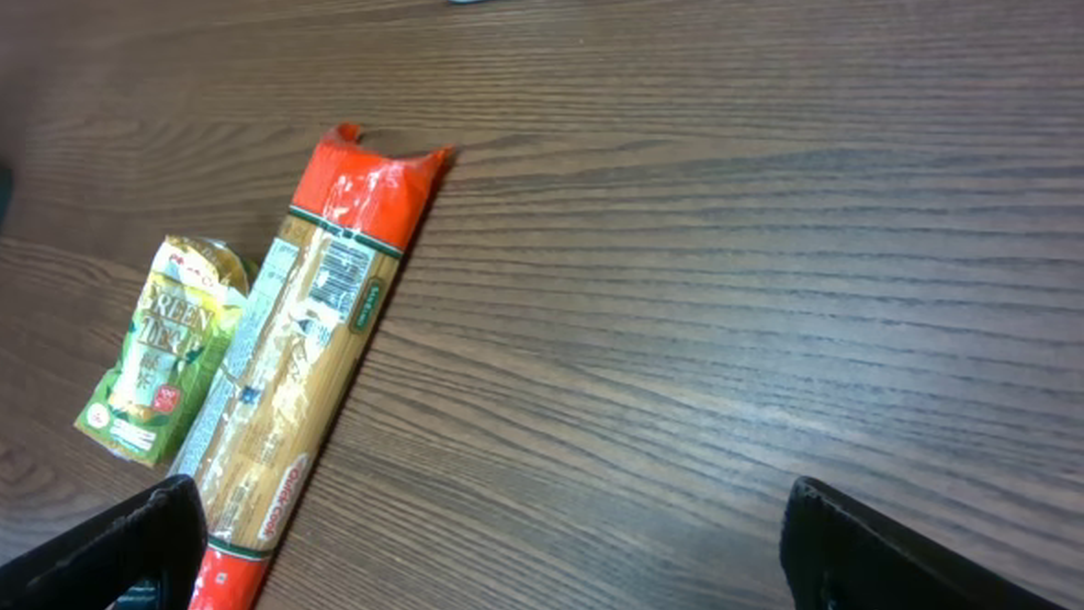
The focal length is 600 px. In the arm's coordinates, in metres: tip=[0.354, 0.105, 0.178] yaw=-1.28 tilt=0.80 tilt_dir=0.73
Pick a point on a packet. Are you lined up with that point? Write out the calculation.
Packet: at (138, 414)
Where the gripper would land if lowered vertically: (663, 481)
Error right in the picture: about -0.287 m
Error up in the picture: about 0.032 m
Picture right, in the arm's axes = (cos(yaw), sin(yaw)) = (cos(-1.28), sin(-1.28)) = (0.287, -0.958)
Picture up, in the arm's axes = (-sin(yaw), cos(yaw)) = (0.958, 0.287)
Move = error right * picture right + error up * picture up = -0.287 * (0.287, -0.958) + 0.032 * (0.958, 0.287) = (-0.052, 0.284) m
New position = tip + move = (0.354, 0.105) + (-0.052, 0.284) = (0.302, 0.389) m
Distance to move = sqrt((-0.052)^2 + 0.284^2) = 0.289 m
Lined up (within 0.02 m)? 0.289 >= 0.02, so no
